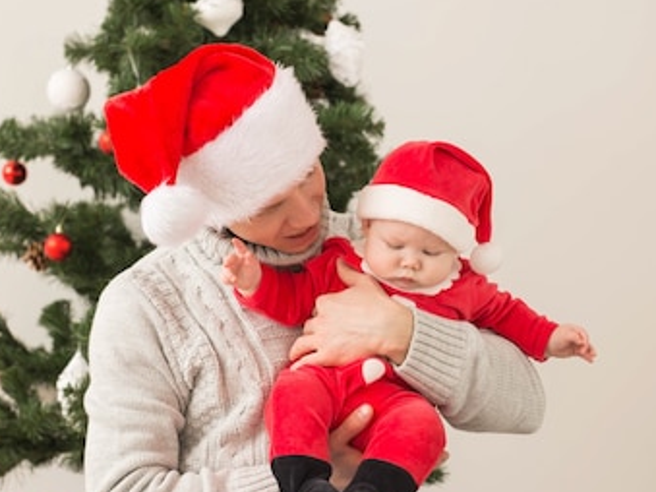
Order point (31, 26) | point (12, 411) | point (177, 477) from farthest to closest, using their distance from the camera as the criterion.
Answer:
point (31, 26)
point (12, 411)
point (177, 477)

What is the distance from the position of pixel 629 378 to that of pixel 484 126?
0.79 metres

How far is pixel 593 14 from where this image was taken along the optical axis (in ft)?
12.3

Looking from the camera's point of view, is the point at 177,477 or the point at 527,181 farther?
the point at 527,181

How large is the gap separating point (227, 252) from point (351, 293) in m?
0.16

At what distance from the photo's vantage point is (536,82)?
12.2 feet

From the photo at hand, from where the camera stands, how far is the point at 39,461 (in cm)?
274

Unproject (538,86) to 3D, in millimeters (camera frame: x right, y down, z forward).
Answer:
(555, -421, 3712)

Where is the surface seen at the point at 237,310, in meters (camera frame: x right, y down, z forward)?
(-0.11, 0.08, 1.68)

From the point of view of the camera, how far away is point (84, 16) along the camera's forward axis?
130 inches

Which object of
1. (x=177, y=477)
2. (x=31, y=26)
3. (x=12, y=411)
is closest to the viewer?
(x=177, y=477)

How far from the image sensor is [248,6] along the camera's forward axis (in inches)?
106

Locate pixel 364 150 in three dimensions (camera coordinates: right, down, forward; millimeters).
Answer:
(69, -181, 2652)

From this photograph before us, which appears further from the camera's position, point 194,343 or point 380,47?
point 380,47

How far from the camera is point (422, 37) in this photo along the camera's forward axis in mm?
3616

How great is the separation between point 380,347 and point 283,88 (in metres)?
0.33

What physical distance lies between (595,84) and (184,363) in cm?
238

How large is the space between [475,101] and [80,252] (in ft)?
4.42

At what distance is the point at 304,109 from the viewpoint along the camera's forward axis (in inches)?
67.3

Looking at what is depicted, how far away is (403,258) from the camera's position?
172 centimetres

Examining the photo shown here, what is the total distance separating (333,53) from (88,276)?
0.64 m

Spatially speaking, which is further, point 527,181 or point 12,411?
point 527,181

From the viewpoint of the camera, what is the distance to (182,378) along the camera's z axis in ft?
5.33
